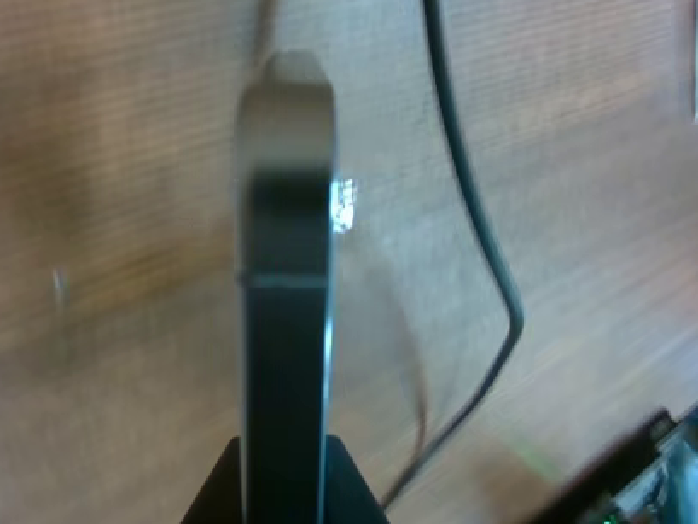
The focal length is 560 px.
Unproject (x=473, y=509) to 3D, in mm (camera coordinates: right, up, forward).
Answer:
(79, -158, 360)

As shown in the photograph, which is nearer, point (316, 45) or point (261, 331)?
point (261, 331)

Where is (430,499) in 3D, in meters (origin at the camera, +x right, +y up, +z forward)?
(0.045, -0.132, 0.312)

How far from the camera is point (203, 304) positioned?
0.153 metres

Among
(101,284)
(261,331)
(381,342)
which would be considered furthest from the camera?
(381,342)

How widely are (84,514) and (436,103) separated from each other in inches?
6.54

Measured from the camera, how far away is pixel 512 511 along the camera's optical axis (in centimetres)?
41.2

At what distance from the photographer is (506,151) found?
0.209 meters

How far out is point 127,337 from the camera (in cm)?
14.1

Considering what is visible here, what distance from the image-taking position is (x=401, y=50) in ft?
0.517

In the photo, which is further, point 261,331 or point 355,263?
point 355,263

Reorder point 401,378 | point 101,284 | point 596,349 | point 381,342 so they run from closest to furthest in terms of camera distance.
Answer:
point 101,284
point 381,342
point 401,378
point 596,349

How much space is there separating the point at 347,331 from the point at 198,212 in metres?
0.080

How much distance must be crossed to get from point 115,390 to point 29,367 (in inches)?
0.98

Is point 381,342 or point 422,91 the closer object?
point 422,91

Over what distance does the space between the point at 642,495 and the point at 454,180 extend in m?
0.462

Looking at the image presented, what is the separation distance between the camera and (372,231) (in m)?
0.183

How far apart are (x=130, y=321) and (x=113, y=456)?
1.84 inches

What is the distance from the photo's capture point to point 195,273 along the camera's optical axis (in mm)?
146

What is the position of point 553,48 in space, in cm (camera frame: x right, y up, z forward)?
(7.0, 7.3, 19.9)

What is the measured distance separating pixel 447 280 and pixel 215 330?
3.99 inches

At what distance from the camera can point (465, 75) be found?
178 millimetres

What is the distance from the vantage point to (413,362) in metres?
0.235
